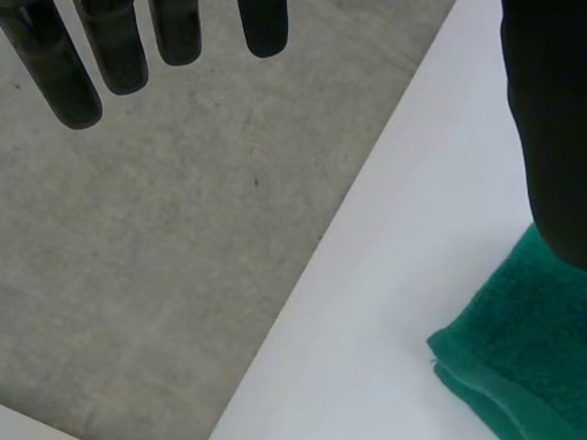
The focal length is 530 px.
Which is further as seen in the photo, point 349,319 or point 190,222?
point 190,222

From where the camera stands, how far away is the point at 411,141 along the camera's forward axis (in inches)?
21.00

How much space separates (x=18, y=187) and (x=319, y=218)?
1.108ft

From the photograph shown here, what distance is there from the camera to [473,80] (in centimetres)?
49.2

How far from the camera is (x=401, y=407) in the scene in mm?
312

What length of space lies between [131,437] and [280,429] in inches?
10.36

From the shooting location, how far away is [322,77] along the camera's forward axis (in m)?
0.607

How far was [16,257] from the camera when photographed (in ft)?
1.865

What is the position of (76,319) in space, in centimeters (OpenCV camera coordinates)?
(-24.7, 11.3, 58.8)

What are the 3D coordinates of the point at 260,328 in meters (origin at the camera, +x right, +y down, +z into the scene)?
(-0.040, 0.129, 0.626)

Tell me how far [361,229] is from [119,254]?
0.894 feet

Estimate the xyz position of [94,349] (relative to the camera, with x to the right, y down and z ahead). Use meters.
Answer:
(-0.228, 0.149, 0.596)

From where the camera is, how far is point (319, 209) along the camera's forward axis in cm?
62.3

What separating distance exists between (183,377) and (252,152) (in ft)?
0.906

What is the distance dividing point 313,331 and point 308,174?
0.656ft

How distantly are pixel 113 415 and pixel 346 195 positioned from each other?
376 millimetres

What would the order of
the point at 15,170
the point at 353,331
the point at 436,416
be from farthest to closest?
the point at 15,170 → the point at 353,331 → the point at 436,416

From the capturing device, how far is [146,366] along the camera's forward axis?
0.609 meters

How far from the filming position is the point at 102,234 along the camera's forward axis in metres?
0.582

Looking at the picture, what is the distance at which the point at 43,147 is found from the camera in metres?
0.560

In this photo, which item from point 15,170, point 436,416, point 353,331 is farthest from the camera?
point 15,170

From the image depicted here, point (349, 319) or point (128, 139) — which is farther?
point (128, 139)
